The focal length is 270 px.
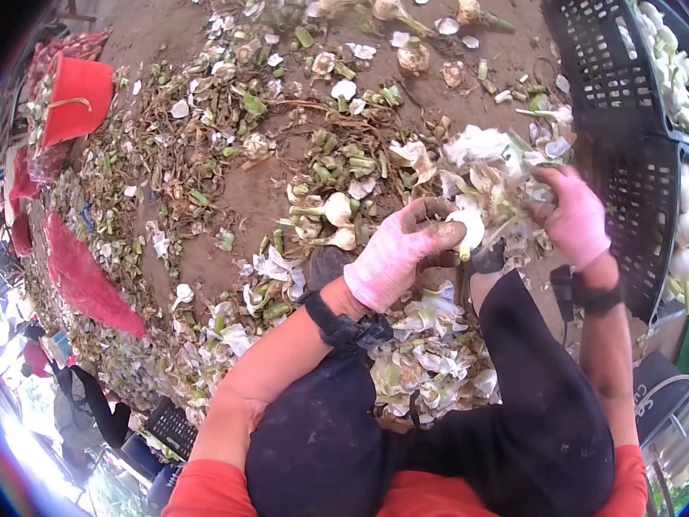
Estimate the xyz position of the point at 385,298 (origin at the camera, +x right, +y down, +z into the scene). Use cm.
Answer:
(4.0, 3.9, 25.3)

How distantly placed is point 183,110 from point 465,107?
519mm

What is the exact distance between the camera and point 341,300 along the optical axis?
252mm

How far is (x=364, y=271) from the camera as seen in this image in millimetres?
241

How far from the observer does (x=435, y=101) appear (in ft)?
1.150

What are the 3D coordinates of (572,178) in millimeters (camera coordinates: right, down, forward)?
(253, -90, 203)

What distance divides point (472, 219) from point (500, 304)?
0.148m

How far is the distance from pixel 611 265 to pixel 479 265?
0.696 ft

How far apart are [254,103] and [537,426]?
58.2cm

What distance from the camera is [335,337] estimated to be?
258 millimetres

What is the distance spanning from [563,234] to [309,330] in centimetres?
28.7

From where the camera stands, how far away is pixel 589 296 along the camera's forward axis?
0.645ft

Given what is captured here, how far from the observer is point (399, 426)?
1.246 ft

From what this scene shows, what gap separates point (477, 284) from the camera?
15.37 inches

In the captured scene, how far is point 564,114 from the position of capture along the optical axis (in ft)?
0.919

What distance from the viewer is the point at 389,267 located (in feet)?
0.757

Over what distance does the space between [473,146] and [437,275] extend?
26.7 cm

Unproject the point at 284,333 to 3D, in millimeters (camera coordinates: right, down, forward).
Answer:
(-61, 76, 255)
